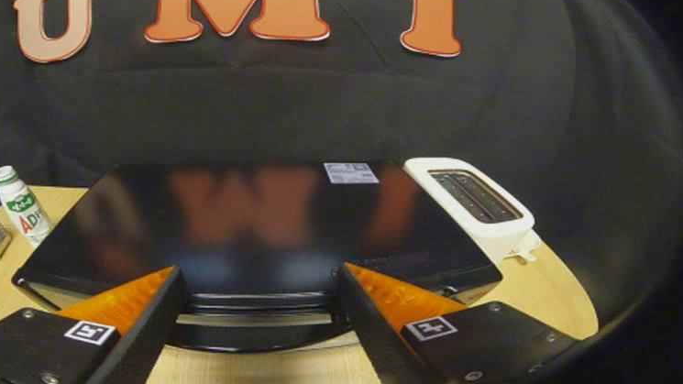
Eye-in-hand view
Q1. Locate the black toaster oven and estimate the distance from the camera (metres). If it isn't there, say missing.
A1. x=253, y=221, 0.234 meters

